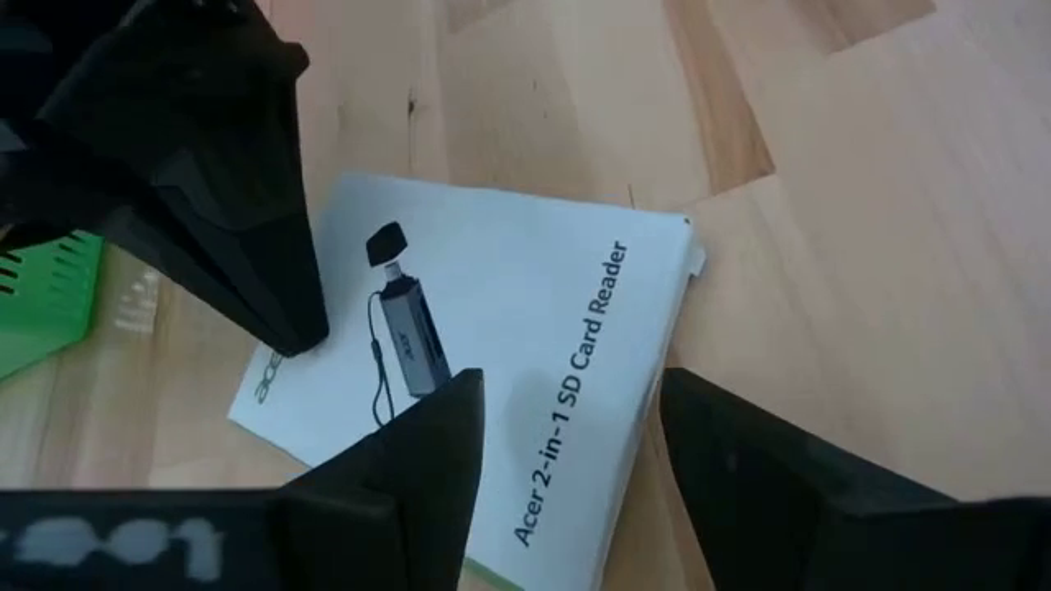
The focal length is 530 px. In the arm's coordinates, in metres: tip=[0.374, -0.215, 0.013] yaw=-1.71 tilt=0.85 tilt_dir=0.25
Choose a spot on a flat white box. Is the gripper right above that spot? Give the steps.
Flat white box: pixel (491, 345)
Spot straight below the gripper: (584, 398)
Offset right in the image ≈ -0.022 m
Offset up in the image ≈ 0.015 m
Image right, in the arm's axes = (cos(yaw), sin(yaw)) = (cos(-1.71), sin(-1.71)) = (-0.139, -0.990)
Image up, in the arm's axes = (-sin(yaw), cos(yaw)) = (0.990, -0.139)
Move = offset right · image right + offset up · image up = -0.022 · (-0.139, -0.990) + 0.015 · (0.990, -0.139) = (0.018, 0.020) m
New position = tip + move = (0.374, -0.215) + (0.018, 0.020) = (0.392, -0.195) m
Length of the move = √(0.018² + 0.020²) = 0.027 m
Lined up (within 0.02 m)? 0.027 ≥ 0.02, so no
